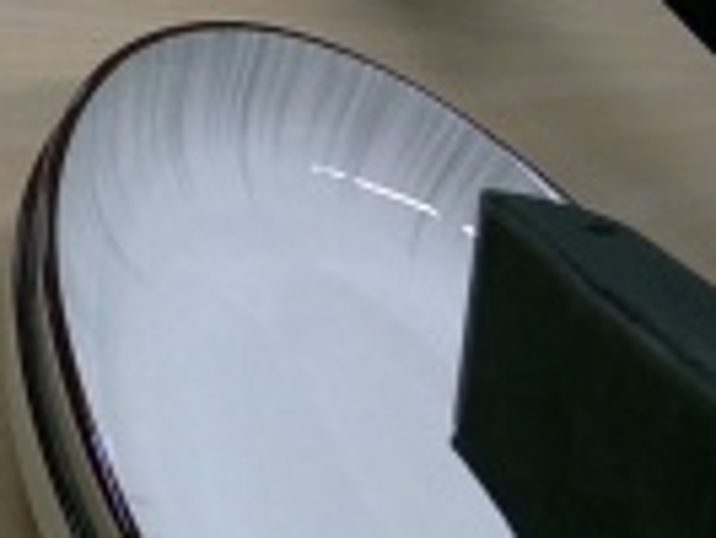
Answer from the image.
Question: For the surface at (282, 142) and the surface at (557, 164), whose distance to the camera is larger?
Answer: the surface at (557, 164)

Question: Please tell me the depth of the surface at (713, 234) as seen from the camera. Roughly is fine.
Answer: about 46 centimeters

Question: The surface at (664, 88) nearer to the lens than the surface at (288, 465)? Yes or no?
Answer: no

